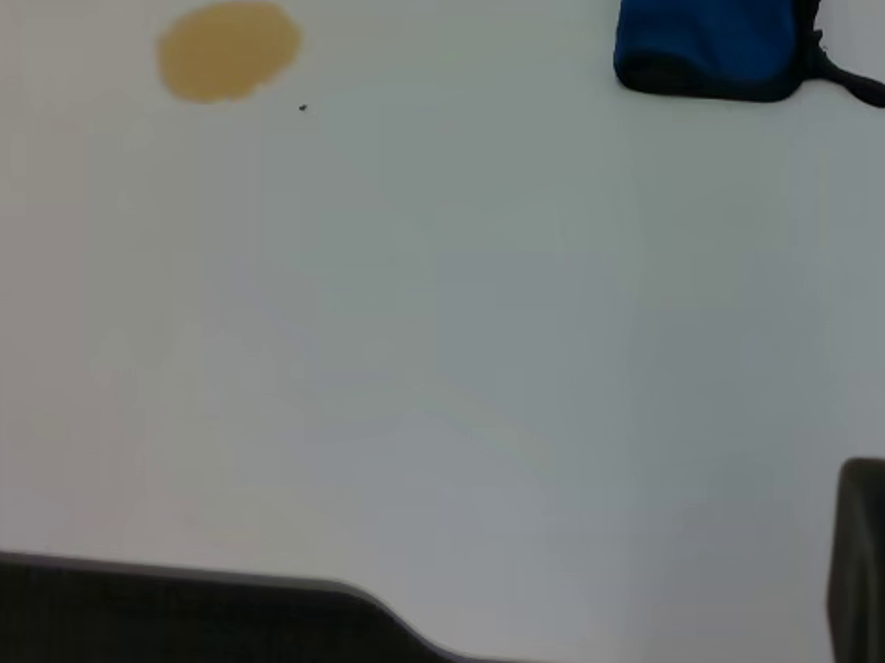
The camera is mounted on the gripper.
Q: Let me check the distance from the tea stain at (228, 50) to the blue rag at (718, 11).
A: 27.1 centimetres.
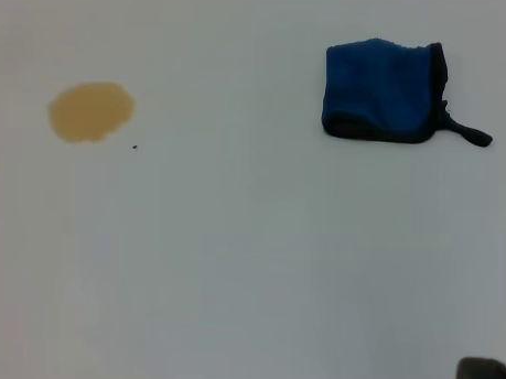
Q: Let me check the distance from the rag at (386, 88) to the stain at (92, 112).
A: 27.1 centimetres.
